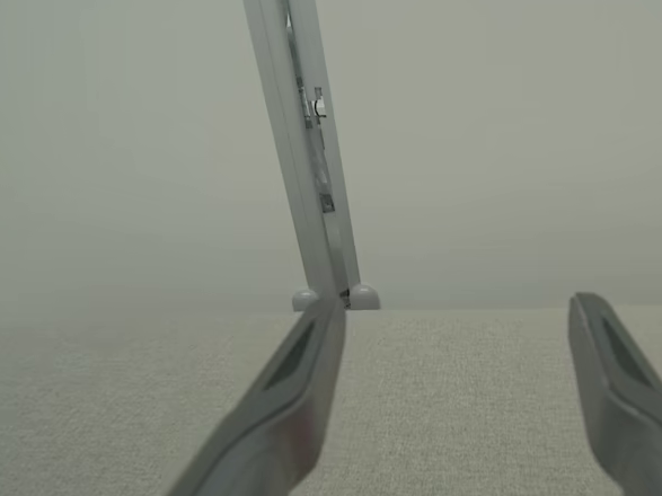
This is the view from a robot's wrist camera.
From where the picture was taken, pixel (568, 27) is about 22.0in away.
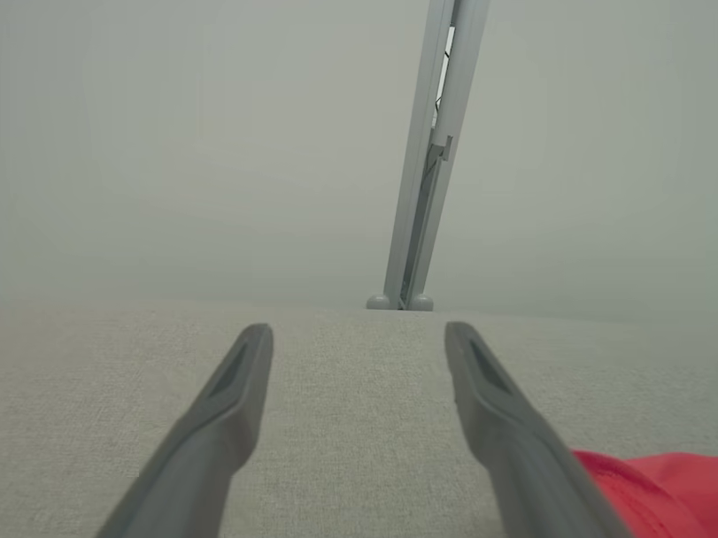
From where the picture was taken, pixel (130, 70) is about 23.2in away.
